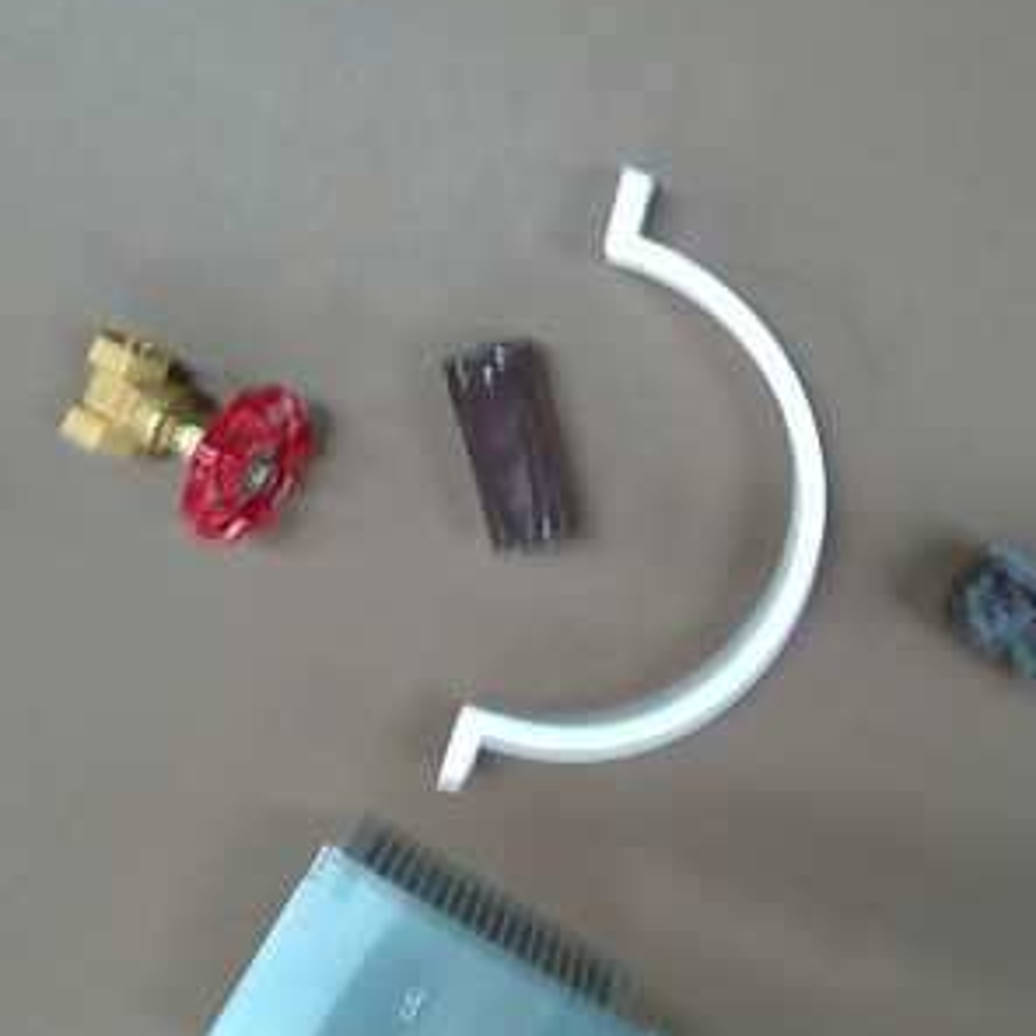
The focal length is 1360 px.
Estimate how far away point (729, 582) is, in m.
0.442
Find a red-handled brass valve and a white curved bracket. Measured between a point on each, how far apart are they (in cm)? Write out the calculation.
Red-handled brass valve: at (246, 449), depth ≈ 40.4 cm
White curved bracket: at (624, 729), depth ≈ 43.6 cm
Gap across the image ≈ 14.2 cm
Depth gap = 43.6 - 40.4 = 3.2 cm
Total distance = sqrt(gap across the image^2 + depth gap^2) = sqrt(14.2^2 + 3.2^2) = 14.6 cm
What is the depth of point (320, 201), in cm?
42.3
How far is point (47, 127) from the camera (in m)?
0.423
